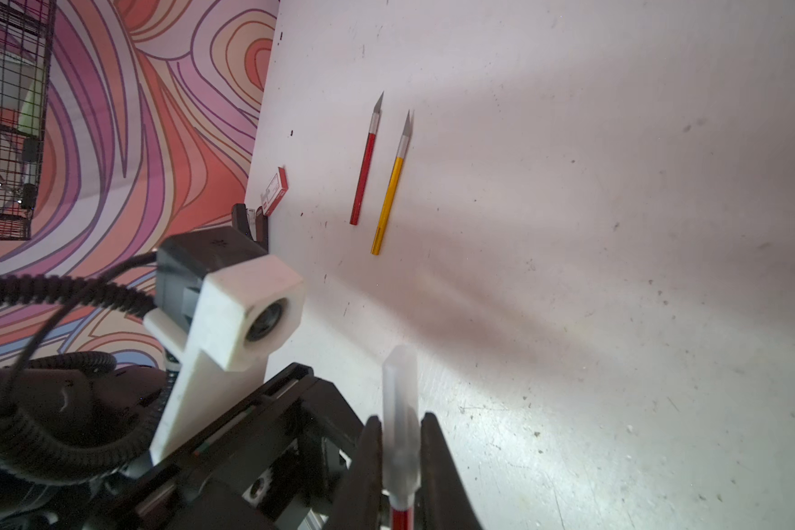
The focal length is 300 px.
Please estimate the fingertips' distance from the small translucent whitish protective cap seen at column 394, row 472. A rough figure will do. 3 cm
